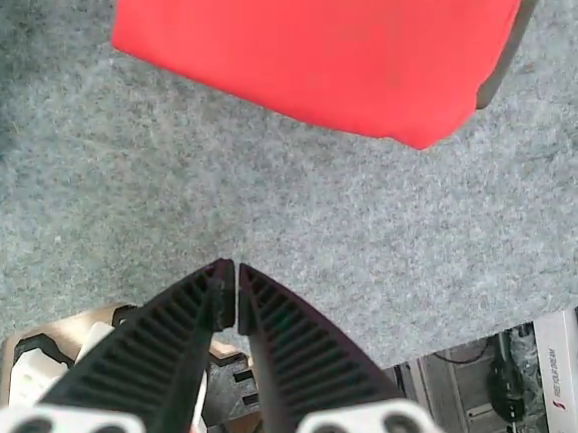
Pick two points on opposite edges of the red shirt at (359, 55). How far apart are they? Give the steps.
True size ~ 16.0 cm
Opposite edges: (130, 55), (513, 55)
Size in pixels = 513 - 130 = 383 px
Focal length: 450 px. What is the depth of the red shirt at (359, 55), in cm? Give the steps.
Depth = focal length * true size / size in pixels = 450 * 16.0 / 383 = 18.8 cm
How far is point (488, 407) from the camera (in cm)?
123.5
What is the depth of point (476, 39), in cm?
16.8
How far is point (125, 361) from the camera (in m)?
0.09
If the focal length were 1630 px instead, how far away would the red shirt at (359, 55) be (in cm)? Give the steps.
Depth = focal length * true size / size in pixels = 1630 * 16.0 / 383 = 68.1 cm
